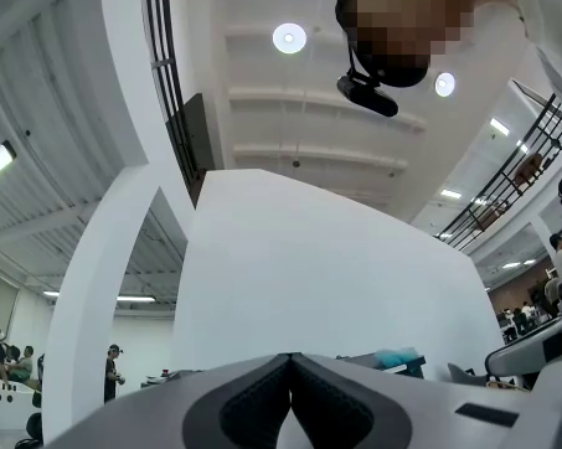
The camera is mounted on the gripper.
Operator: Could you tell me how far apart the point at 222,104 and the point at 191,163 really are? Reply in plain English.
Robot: The Euclidean distance from the point at 222,104 to the point at 191,163 measures 2.12m.
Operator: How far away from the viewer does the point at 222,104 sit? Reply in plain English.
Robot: Looking through the camera, the point at 222,104 is about 3.84m away.
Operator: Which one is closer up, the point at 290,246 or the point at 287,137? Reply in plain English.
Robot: Comparing how far the point at 290,246 and the point at 287,137 are from the camera, the nearer is the point at 290,246.
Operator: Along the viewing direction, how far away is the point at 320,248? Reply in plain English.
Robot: The point at 320,248 lies at roughly 2.05m from the camera.
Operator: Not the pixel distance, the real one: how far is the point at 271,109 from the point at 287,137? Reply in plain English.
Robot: Measured in 3D, the distance from the point at 271,109 to the point at 287,137 is 0.90m.
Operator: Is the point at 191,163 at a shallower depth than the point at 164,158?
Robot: No
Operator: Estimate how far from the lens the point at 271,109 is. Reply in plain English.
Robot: From the lens, the point at 271,109 is about 4.73m away.
